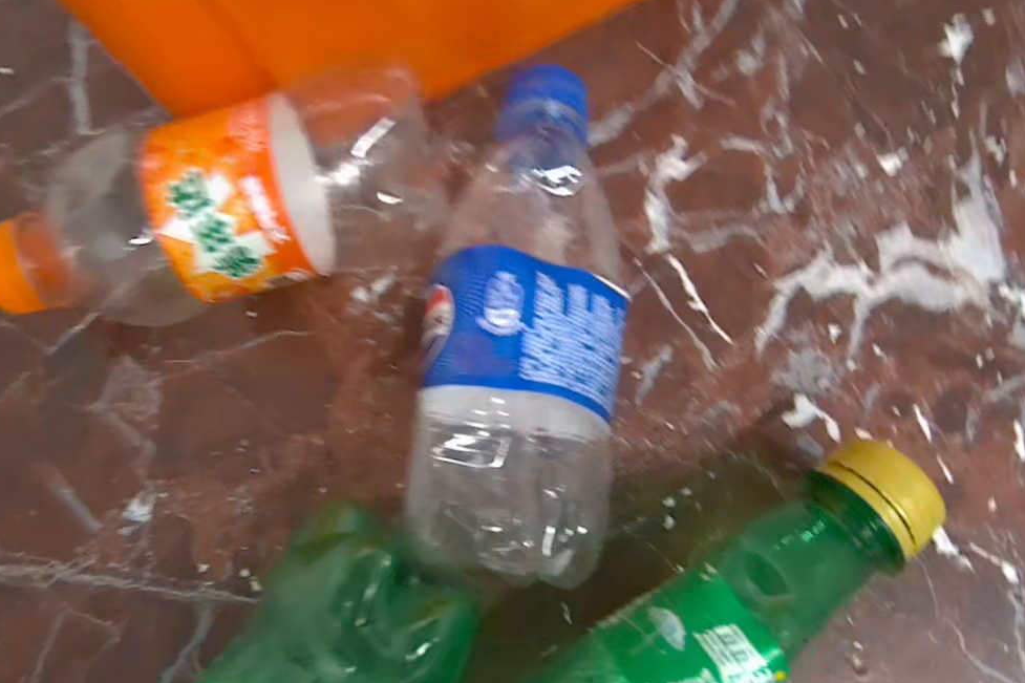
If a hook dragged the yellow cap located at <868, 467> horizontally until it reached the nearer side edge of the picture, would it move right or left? right
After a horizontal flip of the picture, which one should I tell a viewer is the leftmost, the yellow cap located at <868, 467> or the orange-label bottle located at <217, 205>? the yellow cap
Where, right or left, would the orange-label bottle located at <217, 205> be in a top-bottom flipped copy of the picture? left
